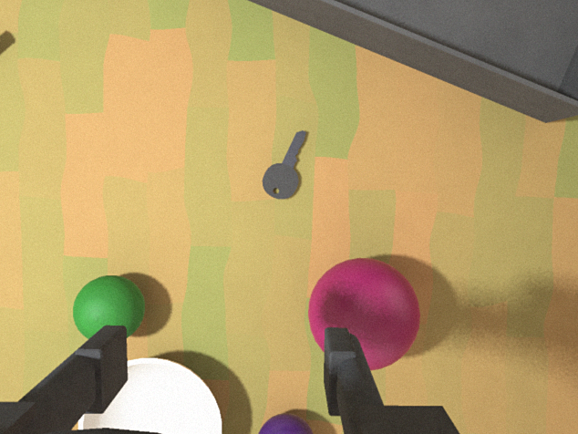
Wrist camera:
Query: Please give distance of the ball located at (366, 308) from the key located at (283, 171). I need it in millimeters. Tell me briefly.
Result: Approximately 107 millimetres.
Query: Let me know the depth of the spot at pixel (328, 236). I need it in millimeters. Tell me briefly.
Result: I'd say 316 millimetres.
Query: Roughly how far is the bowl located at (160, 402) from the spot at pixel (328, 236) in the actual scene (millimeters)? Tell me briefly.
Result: About 161 millimetres, straight-line.
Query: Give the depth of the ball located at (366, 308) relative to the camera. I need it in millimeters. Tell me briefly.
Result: About 253 millimetres from the camera.
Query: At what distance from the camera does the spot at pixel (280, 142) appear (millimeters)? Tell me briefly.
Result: Approximately 312 millimetres.
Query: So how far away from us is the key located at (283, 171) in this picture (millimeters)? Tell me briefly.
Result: Roughly 309 millimetres.
